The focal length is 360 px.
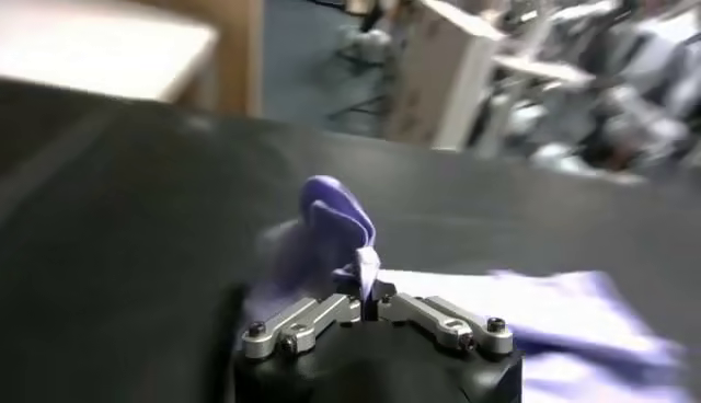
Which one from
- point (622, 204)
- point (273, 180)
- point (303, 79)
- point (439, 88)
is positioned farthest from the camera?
point (303, 79)

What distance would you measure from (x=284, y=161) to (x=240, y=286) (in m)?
0.219

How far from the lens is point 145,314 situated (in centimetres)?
28.9

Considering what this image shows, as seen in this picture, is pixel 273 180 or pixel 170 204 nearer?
pixel 170 204

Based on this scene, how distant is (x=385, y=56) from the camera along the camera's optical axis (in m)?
3.499

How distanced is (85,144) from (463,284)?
1.574 feet

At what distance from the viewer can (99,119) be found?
490 mm

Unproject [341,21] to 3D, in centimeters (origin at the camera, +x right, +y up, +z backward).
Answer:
(-14.2, 249.8, -493.5)

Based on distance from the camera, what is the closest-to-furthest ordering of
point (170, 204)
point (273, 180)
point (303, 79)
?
point (170, 204), point (273, 180), point (303, 79)

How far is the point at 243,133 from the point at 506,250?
403 mm

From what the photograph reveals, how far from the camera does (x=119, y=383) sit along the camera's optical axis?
0.808ft

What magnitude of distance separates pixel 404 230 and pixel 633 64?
1921 millimetres

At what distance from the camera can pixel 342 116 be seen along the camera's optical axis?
8.348 ft

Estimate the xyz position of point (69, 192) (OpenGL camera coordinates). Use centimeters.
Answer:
(-29.7, 1.1, -37.5)

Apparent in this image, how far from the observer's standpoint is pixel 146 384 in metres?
0.249

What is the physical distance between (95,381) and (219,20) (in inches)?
39.91

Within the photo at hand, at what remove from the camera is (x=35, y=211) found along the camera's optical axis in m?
0.346

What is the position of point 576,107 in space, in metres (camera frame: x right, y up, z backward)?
(2.452, 1.031, -3.879)

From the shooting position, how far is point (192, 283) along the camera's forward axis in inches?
12.66

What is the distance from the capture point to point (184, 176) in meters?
0.433

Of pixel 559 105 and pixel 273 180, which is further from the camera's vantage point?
pixel 559 105

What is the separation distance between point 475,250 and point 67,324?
40.6 cm
